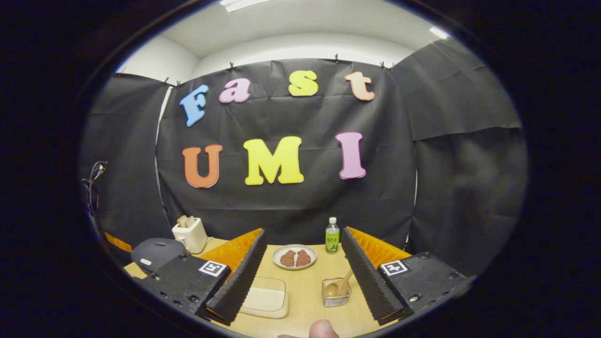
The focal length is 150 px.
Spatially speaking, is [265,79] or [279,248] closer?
[279,248]

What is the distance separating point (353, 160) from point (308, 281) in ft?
2.50

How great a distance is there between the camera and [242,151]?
868mm

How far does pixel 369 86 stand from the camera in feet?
2.92

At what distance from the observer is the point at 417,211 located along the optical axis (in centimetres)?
74.2

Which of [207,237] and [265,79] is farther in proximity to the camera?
[265,79]

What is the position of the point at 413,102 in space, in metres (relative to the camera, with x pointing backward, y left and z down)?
(-0.735, -0.810, -0.568)

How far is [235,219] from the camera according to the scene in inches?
33.07

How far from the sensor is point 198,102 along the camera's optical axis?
2.625ft

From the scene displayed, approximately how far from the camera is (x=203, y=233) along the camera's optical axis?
66.2cm

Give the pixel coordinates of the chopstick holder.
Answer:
[336, 294]

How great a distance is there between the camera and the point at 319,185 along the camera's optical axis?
862 mm

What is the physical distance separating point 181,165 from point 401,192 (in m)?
1.50

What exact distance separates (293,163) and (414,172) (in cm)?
81.9

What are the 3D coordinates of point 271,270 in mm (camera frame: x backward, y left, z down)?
(-497, 126, 474)

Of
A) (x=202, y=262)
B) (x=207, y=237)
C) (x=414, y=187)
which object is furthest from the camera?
(x=414, y=187)

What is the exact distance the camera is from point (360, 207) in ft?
2.80

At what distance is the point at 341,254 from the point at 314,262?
0.437 feet
